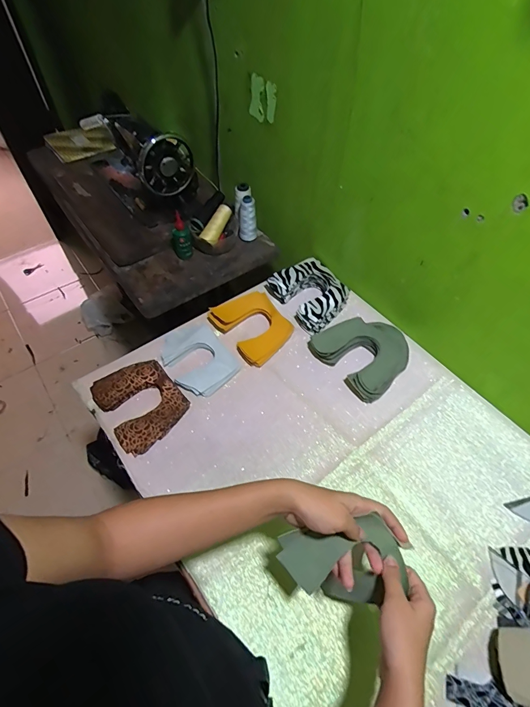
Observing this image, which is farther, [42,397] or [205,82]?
[42,397]

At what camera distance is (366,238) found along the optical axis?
29.94 inches

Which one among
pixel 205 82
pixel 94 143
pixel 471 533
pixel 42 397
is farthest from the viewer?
pixel 42 397

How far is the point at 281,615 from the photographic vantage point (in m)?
0.51

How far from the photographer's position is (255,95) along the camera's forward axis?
32.60 inches

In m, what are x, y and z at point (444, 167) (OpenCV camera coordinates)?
(0.277, -0.286, 0.564)

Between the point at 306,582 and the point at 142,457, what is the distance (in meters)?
0.35

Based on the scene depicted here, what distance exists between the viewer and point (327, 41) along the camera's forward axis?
636 mm

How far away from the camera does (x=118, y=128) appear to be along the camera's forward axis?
99.1 cm

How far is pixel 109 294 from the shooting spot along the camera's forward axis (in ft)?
5.38

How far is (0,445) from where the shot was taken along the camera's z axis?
58.12 inches

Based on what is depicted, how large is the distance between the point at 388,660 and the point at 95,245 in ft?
3.40

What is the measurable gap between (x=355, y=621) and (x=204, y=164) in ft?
4.22

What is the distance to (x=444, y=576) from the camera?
0.54 m

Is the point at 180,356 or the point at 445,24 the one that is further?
the point at 180,356

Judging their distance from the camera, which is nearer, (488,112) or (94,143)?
(488,112)

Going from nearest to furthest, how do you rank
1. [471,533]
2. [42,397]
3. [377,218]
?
[471,533], [377,218], [42,397]

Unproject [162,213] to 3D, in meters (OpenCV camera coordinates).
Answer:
(-0.267, -0.365, 0.955)

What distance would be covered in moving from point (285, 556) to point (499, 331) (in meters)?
0.51

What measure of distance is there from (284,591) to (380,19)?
0.83 meters

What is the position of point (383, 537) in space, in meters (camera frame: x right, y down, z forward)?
(0.134, 0.209, 0.416)

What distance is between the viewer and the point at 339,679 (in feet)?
1.53

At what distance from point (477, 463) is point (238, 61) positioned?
0.97 metres
